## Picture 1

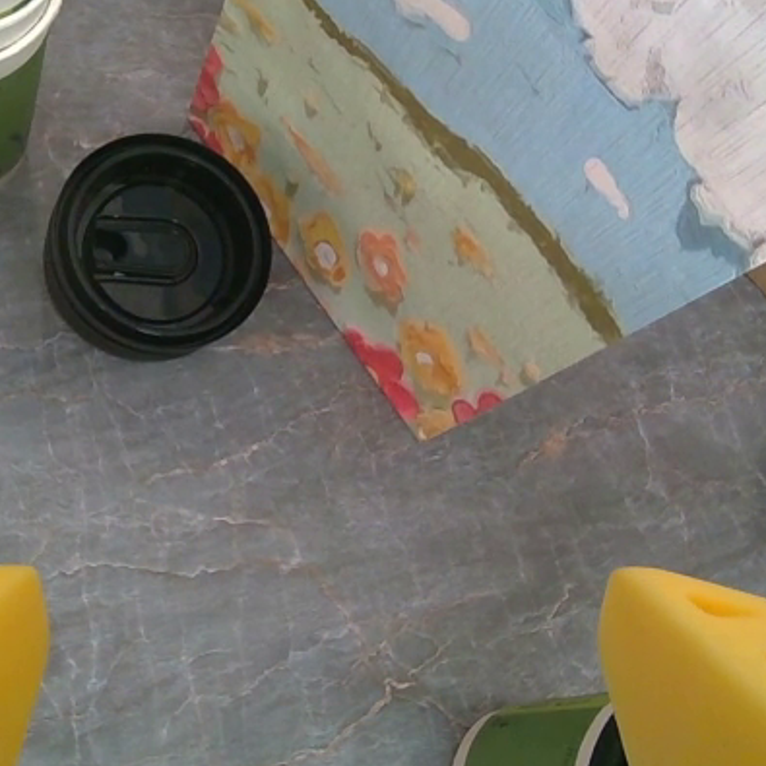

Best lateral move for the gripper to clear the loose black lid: right.
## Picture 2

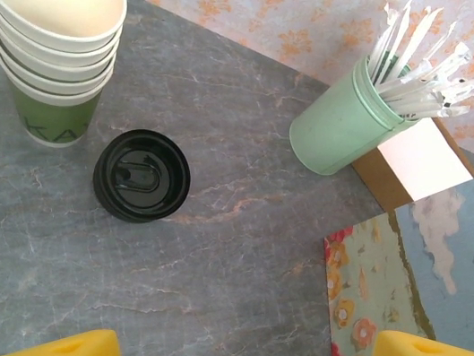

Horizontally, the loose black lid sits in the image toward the left.
